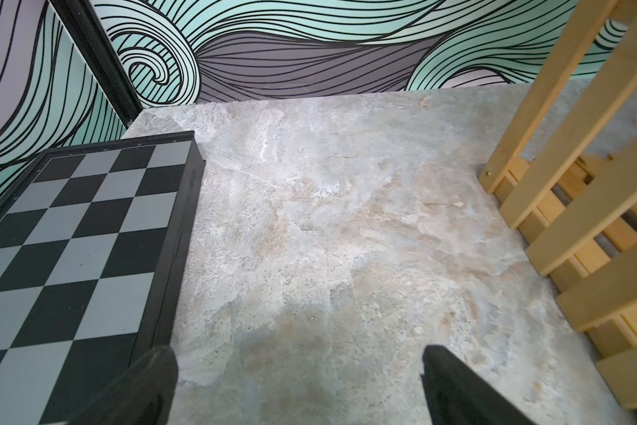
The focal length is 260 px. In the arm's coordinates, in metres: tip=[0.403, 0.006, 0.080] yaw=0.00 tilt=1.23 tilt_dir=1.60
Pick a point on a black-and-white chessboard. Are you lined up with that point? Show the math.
Black-and-white chessboard: pixel (59, 289)
Going straight down, the gripper lands at: (309, 400)
Offset right in the picture: about -0.156 m
Offset up in the picture: about 0.051 m
Picture right, in the arm's axes = (cos(yaw), sin(yaw)) = (cos(0.00), sin(0.00)) = (1.000, 0.000)
Picture up, in the arm's axes = (-sin(yaw), cos(yaw)) = (0.000, 1.000)
Move = offset right * picture right + offset up * picture up = -0.156 * (1.000, 0.000) + 0.051 * (0.000, 1.000) = (-0.156, 0.051) m
Target = tip + move = (0.403, 0.006) + (-0.156, 0.051) = (0.247, 0.057) m
Length of the move = sqrt((-0.156)^2 + 0.051^2) = 0.164 m
Lined up (within 0.02 m)? 0.164 >= 0.02, so no
